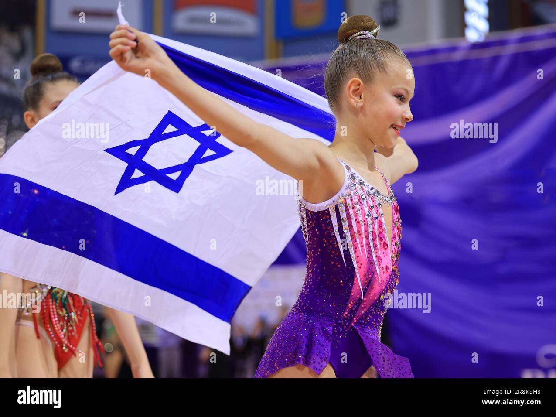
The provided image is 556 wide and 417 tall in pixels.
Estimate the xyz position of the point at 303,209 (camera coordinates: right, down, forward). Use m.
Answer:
(0.07, 0.00, 1.91)

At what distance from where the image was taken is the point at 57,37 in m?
8.16

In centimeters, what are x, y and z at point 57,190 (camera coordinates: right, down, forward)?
(-81, -7, 249)

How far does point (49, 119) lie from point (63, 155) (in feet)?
0.45

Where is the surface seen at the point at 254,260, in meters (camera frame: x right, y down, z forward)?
(-0.09, 0.21, 2.66)

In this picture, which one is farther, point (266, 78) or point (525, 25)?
point (525, 25)

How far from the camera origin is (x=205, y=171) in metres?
2.63

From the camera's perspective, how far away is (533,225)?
437 cm

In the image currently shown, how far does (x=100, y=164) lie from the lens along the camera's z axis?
8.21 feet

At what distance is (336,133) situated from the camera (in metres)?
2.03

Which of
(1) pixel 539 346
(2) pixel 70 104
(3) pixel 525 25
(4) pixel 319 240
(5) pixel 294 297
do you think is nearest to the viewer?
(4) pixel 319 240

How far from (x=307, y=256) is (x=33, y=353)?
4.14ft

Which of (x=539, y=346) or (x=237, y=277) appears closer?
(x=237, y=277)

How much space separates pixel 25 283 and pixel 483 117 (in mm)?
3226

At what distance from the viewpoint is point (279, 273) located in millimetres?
5367

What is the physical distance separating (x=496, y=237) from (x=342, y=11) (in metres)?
4.69

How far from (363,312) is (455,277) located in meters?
2.96

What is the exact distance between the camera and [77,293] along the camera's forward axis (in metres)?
2.49

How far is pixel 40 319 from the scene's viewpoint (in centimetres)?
265

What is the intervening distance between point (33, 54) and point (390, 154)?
6.80 meters

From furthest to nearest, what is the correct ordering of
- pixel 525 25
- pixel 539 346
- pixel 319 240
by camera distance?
pixel 525 25 > pixel 539 346 > pixel 319 240

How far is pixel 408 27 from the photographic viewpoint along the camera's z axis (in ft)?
25.6

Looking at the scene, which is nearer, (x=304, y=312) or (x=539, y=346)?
(x=304, y=312)
